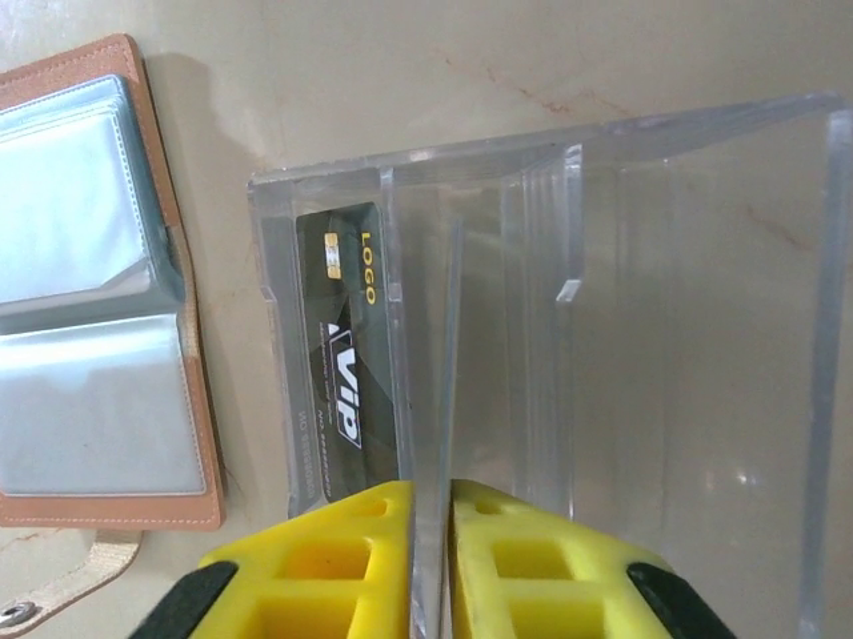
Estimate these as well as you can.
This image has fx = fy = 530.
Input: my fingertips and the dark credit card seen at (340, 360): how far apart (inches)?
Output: 1.7
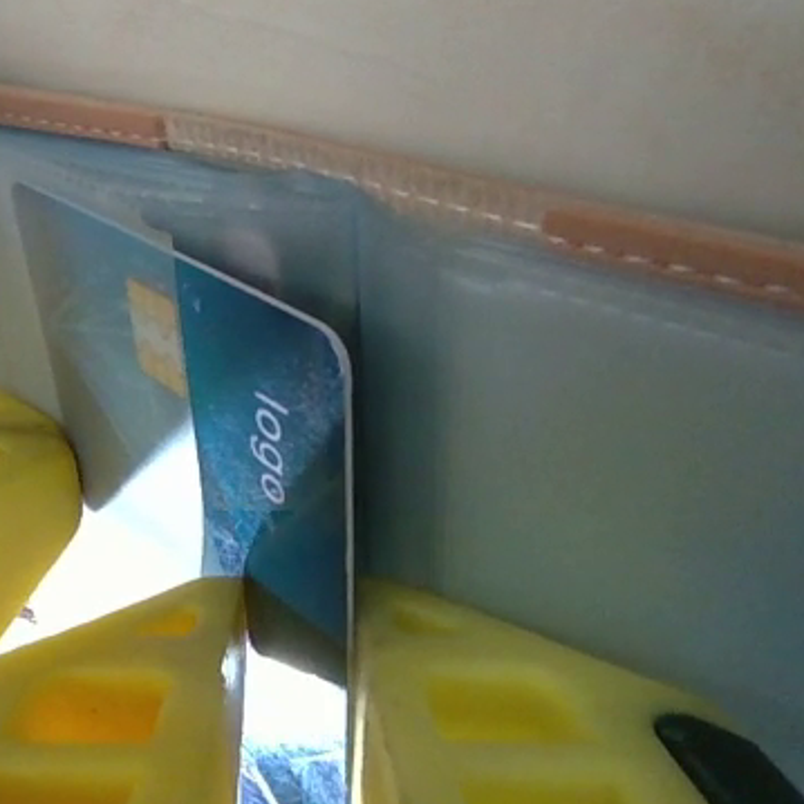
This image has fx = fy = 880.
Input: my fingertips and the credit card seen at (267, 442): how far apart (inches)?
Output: 0.9
